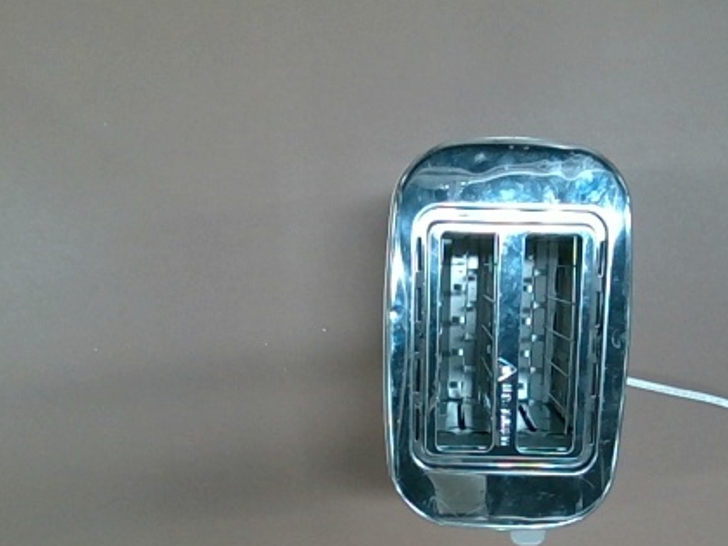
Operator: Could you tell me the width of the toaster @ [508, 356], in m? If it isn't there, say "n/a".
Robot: ~0.154 metres
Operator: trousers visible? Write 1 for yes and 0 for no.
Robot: 0
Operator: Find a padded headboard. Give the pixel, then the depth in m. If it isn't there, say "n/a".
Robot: n/a
